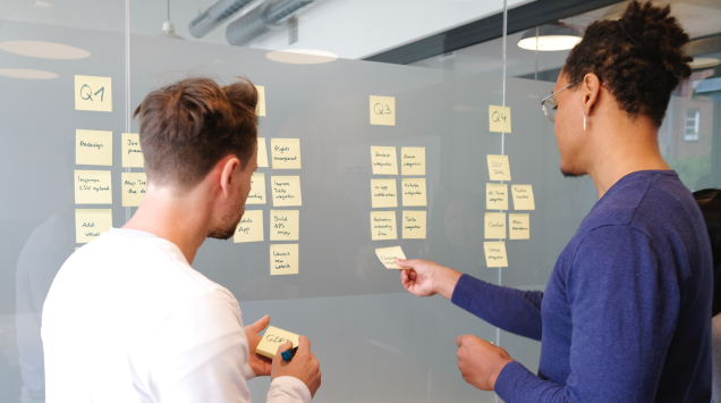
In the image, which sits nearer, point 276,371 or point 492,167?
point 276,371

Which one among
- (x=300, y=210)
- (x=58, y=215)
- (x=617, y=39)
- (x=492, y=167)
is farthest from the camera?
(x=492, y=167)

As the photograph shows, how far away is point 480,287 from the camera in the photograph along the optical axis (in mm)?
1520

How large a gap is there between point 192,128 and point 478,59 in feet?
5.21

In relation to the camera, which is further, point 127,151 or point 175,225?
point 127,151

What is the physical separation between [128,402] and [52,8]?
1290 mm

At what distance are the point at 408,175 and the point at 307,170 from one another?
431 millimetres

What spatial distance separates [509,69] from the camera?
2.27 metres

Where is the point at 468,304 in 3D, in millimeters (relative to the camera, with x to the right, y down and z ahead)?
(325, 310, 1522)

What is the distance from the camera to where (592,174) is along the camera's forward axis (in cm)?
110

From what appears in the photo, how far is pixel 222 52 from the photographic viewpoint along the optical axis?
1755mm

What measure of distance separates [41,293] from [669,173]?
5.62 feet

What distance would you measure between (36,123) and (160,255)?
0.99m

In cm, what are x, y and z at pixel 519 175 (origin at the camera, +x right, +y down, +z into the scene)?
(72, -12, 230)

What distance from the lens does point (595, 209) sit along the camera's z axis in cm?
98

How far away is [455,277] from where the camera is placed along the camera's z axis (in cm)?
158

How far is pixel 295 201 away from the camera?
186 cm

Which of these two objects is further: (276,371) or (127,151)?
(127,151)

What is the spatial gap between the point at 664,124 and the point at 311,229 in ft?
6.77

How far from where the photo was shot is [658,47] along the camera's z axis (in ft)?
3.34

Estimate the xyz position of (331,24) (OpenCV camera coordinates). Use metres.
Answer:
(-0.11, -0.67, 1.92)

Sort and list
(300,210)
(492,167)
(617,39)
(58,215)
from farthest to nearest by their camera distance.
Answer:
(492,167)
(300,210)
(58,215)
(617,39)

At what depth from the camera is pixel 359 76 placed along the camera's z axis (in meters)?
1.97
